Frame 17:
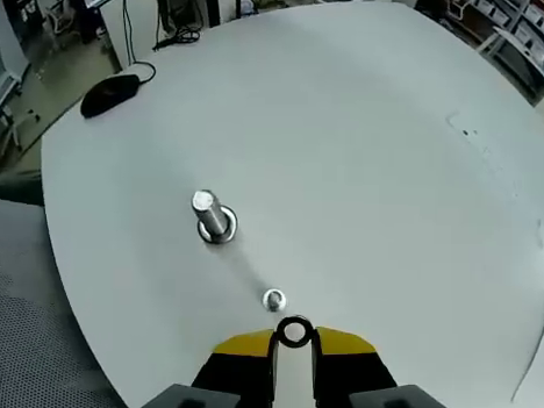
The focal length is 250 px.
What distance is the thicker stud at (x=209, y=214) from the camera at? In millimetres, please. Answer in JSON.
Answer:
{"estimate_mm": 182}
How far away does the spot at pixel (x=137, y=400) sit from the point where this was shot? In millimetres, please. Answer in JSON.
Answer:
{"estimate_mm": 160}
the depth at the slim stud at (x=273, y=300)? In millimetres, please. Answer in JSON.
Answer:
{"estimate_mm": 210}
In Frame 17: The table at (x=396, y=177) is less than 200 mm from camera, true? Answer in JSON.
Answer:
{"estimate": false}
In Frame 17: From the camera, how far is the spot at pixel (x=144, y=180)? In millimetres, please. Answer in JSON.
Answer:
{"estimate_mm": 260}
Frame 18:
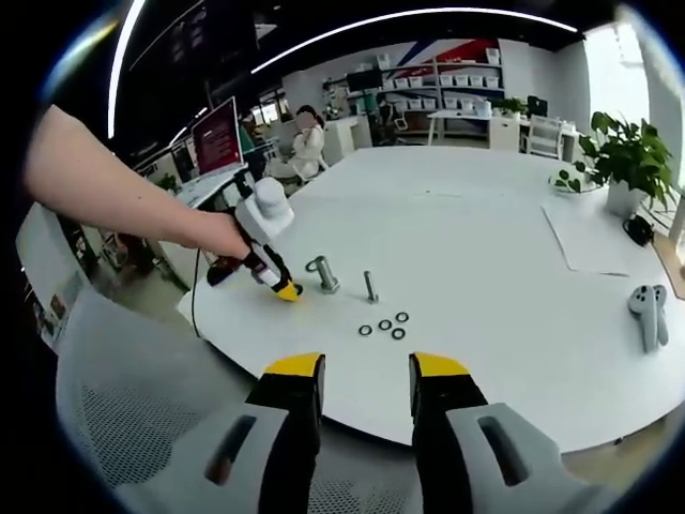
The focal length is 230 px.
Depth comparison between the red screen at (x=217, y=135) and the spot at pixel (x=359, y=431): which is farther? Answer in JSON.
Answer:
{"estimate": "red screen at (x=217, y=135)"}
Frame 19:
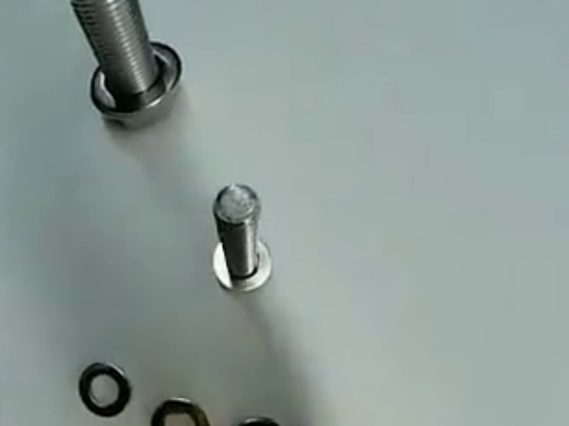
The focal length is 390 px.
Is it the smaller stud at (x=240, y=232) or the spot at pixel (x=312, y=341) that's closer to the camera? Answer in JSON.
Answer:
{"estimate": "smaller stud at (x=240, y=232)"}
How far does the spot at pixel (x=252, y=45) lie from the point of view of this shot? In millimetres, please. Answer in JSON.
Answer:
{"estimate_mm": 178}
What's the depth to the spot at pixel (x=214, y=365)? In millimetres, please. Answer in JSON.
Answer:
{"estimate_mm": 130}
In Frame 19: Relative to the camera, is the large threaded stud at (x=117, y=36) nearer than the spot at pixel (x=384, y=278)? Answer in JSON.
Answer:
{"estimate": true}
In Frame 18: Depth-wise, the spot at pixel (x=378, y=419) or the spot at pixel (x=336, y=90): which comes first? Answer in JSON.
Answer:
{"estimate": "spot at pixel (x=378, y=419)"}
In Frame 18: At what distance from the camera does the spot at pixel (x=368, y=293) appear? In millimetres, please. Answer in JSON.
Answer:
{"estimate_mm": 364}
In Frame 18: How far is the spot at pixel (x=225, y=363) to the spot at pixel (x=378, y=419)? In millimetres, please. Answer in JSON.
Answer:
{"estimate_mm": 270}
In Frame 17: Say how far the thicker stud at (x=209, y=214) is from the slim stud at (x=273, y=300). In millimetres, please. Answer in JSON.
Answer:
{"estimate_mm": 97}
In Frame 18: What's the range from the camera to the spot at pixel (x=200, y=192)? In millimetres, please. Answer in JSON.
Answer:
{"estimate_mm": 591}
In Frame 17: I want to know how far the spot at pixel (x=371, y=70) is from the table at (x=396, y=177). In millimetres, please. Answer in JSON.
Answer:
{"estimate_mm": 222}
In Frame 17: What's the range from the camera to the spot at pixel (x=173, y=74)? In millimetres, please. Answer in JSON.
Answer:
{"estimate_mm": 343}
